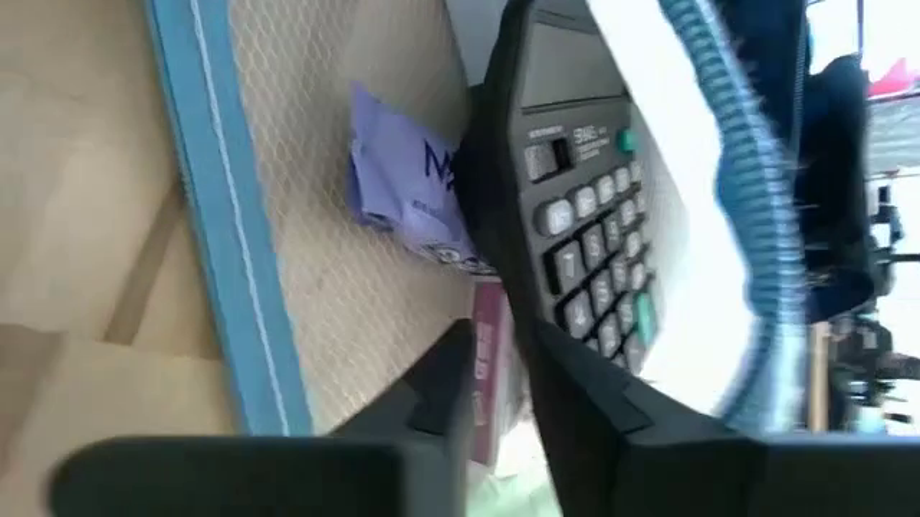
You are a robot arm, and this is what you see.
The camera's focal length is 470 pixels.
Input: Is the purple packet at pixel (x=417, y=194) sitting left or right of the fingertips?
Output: Looks like left.
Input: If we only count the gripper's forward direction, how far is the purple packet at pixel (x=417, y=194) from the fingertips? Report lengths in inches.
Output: 1.2 inches ahead.
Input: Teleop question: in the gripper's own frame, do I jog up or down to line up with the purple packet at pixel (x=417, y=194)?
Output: In the gripper's own frame, the vertical direction toward the purple packet at pixel (x=417, y=194) is up.
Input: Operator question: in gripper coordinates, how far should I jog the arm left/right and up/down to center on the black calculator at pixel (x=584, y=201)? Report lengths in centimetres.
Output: It's 2.6 centimetres to the right and 2.4 centimetres up in the gripper's frame.
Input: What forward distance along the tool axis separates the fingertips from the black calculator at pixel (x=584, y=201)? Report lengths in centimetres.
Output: Around 3.9 centimetres to go.
